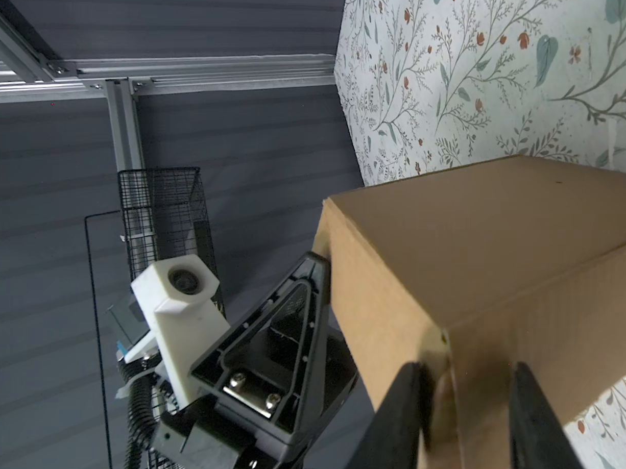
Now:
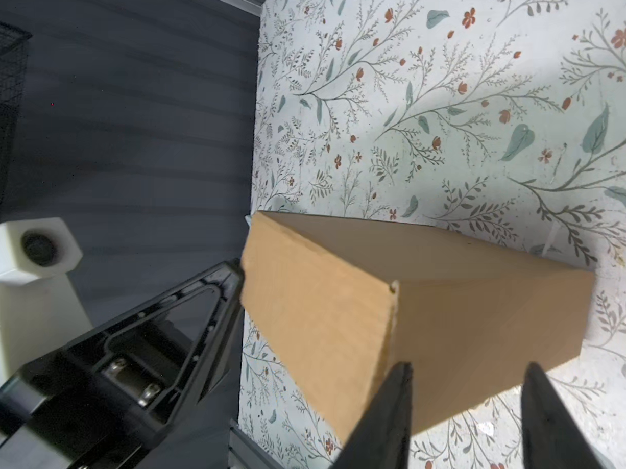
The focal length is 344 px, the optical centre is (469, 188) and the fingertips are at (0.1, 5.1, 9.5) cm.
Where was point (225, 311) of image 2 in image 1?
[320, 304]
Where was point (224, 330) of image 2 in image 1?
[324, 323]
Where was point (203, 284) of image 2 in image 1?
[293, 280]
